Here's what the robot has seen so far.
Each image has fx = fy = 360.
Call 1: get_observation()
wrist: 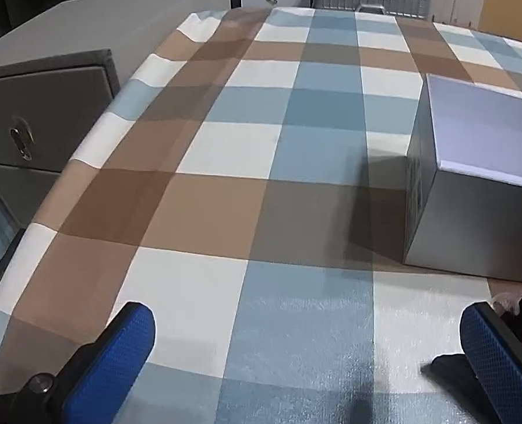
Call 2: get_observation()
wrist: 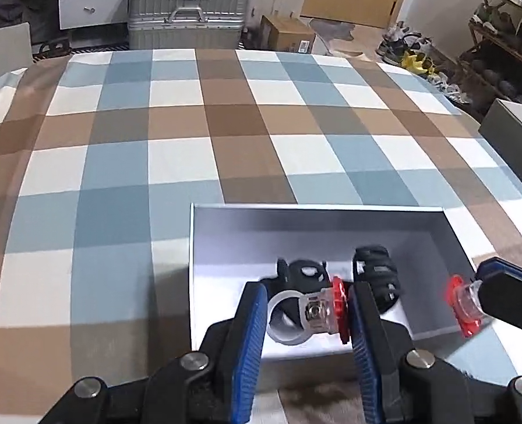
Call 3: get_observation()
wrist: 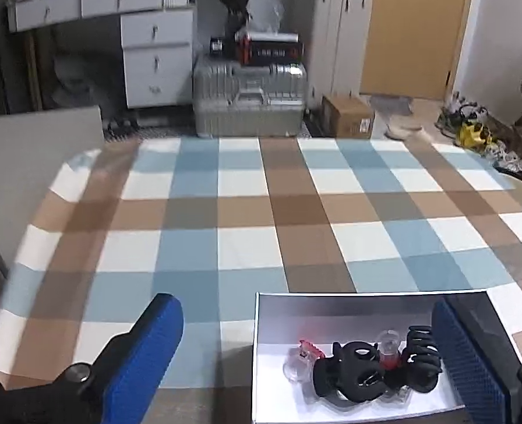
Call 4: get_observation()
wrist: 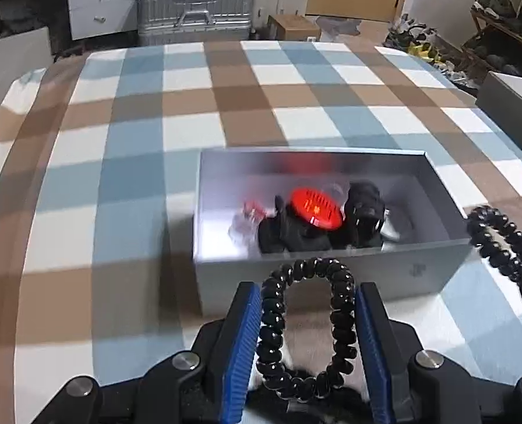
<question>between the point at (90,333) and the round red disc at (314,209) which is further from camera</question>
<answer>round red disc at (314,209)</answer>
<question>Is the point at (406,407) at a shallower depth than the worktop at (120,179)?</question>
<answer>yep</answer>
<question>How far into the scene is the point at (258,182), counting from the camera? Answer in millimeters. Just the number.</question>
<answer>272</answer>
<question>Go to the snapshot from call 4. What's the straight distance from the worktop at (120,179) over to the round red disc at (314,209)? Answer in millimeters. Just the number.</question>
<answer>180</answer>
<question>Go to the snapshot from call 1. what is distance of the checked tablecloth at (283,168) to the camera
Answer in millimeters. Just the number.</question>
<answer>231</answer>
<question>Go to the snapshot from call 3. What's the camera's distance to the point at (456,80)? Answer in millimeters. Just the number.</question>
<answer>2156</answer>
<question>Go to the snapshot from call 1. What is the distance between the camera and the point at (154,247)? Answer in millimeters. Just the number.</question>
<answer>192</answer>
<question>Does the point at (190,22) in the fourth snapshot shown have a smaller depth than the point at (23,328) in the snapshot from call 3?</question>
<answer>nope</answer>
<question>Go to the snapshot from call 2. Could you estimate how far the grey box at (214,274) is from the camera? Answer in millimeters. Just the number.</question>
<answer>251</answer>
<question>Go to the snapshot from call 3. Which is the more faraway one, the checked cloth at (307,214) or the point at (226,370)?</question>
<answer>checked cloth at (307,214)</answer>
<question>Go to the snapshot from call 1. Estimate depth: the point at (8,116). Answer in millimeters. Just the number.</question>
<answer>405</answer>
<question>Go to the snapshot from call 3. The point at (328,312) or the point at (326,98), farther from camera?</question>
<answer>point at (326,98)</answer>
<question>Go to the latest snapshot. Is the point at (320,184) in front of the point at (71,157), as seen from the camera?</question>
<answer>yep</answer>
